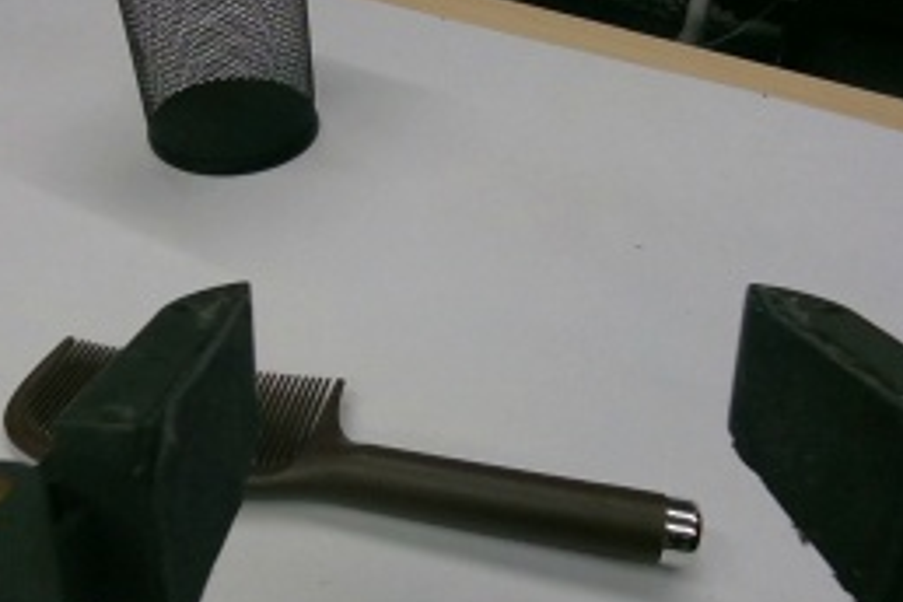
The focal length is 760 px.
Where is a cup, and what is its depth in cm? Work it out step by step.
Pixel: (204, 33)
Edges: (128, 40), (306, 27)
Apparent size = √((306 - 128)² + (40 - 27)²) = 178 px
True size ≈ 7.4 cm
Distance from the camera = focal length · true size / apparent size = 760 · 7.4 / 178 = 31.6 cm
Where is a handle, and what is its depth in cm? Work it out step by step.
Pixel: (614, 523)
Edges: (295, 468), (698, 536)
Apparent size = √((698 - 295)² + (536 - 468)²) = 409 px
True size ≈ 11.2 cm
Distance from the camera = focal length · true size / apparent size = 760 · 11.2 / 409 = 20.8 cm
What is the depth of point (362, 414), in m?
0.250
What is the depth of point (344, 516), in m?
0.223
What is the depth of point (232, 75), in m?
0.318
